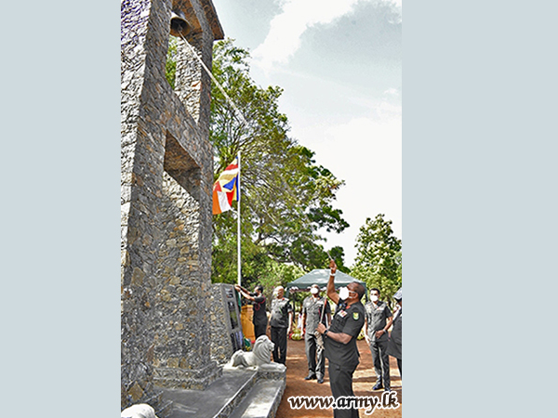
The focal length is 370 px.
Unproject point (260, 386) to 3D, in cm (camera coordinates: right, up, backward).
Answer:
(-29, -280, -586)

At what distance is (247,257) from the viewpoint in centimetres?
1394

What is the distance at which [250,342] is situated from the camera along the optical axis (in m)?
9.04

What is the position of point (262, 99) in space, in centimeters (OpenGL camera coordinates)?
(-56, 376, -1282)

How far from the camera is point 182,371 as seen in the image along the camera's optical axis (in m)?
5.23

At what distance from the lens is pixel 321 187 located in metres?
14.5

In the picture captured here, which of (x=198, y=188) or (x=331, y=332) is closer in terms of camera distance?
(x=331, y=332)

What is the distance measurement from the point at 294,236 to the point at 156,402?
37.9 ft

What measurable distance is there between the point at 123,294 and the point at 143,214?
807mm

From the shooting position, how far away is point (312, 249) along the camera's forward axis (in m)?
15.5

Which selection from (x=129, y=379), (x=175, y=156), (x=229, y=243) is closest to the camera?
(x=129, y=379)

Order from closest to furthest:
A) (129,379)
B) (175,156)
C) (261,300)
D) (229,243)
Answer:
(129,379)
(175,156)
(261,300)
(229,243)

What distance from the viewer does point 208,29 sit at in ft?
21.8

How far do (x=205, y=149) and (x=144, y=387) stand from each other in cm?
378

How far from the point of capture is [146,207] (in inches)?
145

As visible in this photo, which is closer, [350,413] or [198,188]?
[350,413]

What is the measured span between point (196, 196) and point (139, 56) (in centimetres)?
249

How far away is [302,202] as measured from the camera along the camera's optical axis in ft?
45.2

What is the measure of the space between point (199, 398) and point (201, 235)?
7.43 ft

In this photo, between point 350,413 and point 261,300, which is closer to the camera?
point 350,413

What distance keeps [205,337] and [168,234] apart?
1697 millimetres

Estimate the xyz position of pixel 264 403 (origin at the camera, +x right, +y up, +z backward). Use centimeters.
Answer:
(-19, -261, -499)

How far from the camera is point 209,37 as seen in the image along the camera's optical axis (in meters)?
6.64
